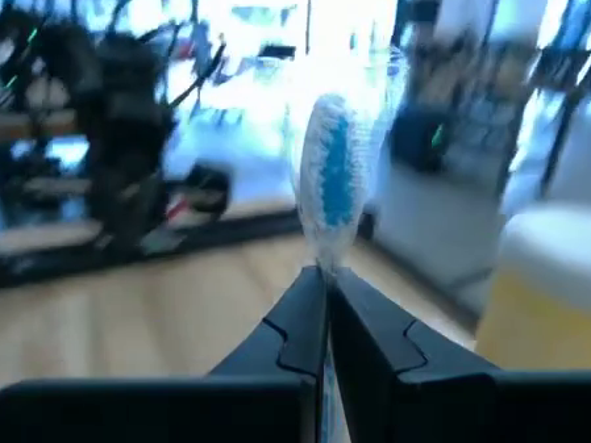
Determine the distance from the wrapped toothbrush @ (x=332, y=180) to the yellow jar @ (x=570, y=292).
9.1 inches.
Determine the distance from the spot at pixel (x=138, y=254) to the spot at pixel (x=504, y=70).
135.0 inches.
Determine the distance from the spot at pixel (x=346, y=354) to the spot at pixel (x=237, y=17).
152.8 inches.
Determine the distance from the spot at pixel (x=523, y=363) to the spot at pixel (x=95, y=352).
15.9 inches.
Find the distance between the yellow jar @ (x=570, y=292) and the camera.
10.3 inches.
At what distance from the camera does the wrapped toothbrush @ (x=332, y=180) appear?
3.9 inches.
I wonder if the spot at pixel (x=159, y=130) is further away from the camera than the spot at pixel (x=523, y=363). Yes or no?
Yes.
